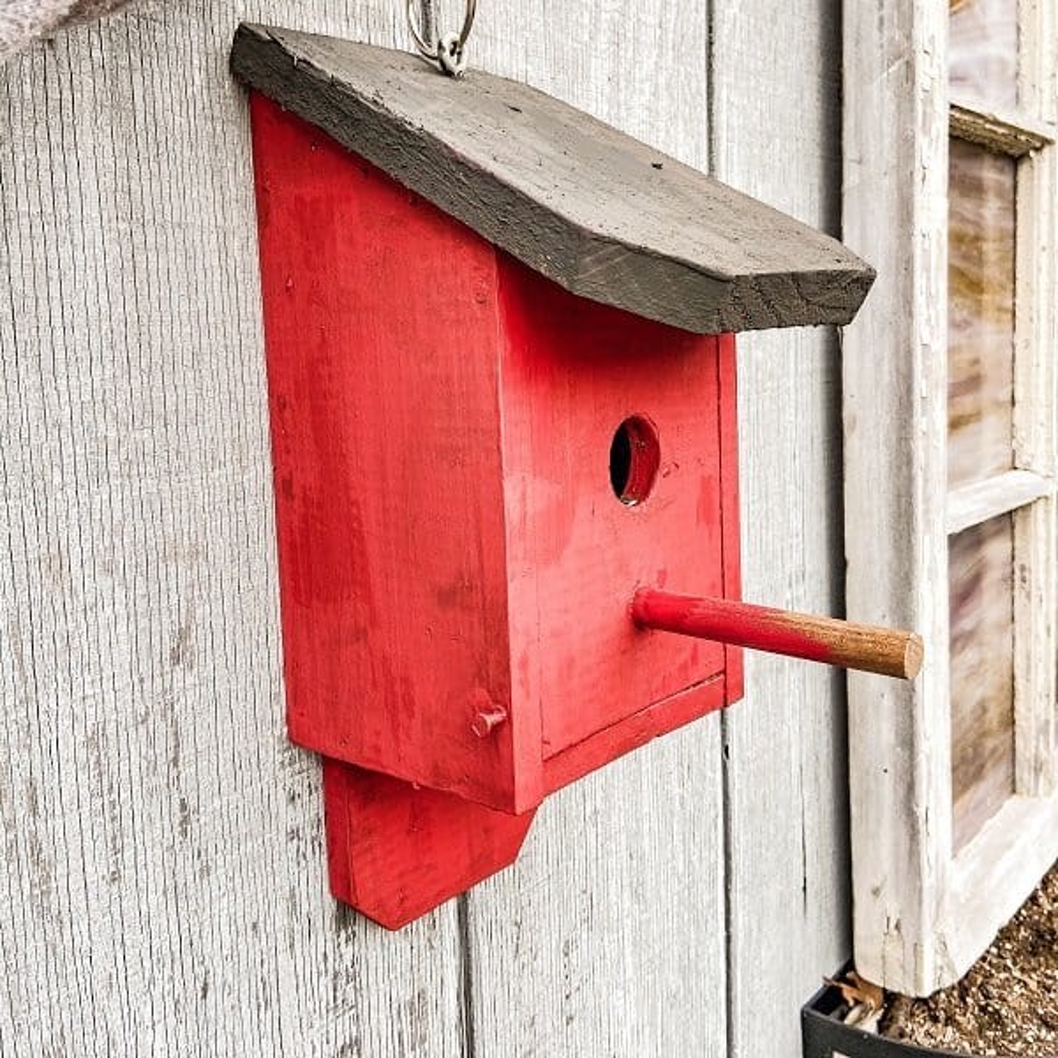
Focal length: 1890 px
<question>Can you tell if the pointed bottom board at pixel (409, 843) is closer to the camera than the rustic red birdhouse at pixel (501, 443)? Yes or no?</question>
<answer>No.</answer>
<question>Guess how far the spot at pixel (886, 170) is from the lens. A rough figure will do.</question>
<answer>About 78 cm.</answer>
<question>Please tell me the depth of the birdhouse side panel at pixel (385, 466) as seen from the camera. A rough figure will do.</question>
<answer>About 52 cm.</answer>
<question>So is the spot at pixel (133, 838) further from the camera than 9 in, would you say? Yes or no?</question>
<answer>Yes.</answer>
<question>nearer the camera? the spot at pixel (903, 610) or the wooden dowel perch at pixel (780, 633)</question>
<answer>The wooden dowel perch at pixel (780, 633).</answer>
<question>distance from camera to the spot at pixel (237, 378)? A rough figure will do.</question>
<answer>About 53 cm.</answer>
